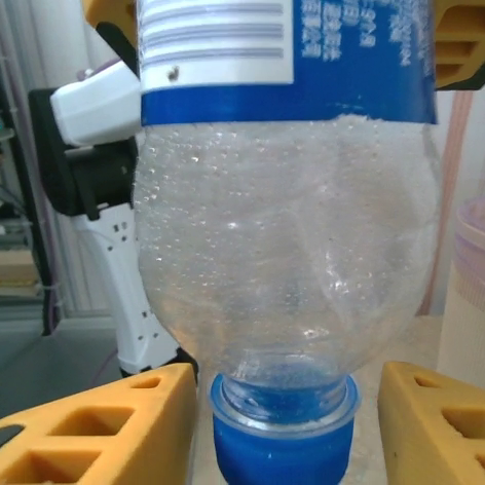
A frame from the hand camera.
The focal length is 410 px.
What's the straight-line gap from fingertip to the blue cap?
0.9 in
